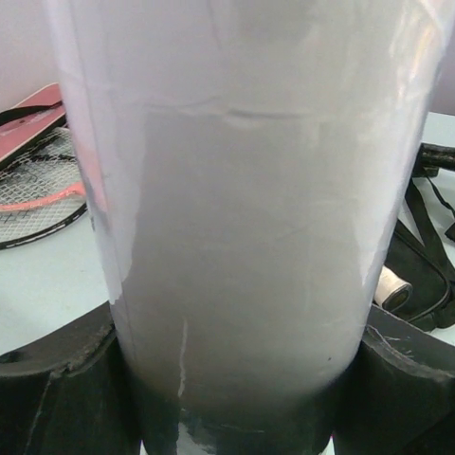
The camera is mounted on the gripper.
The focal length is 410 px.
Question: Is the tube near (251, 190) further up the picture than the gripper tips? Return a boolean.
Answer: True

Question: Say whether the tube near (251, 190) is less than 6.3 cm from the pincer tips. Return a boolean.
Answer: False

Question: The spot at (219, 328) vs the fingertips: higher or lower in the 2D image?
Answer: Lower

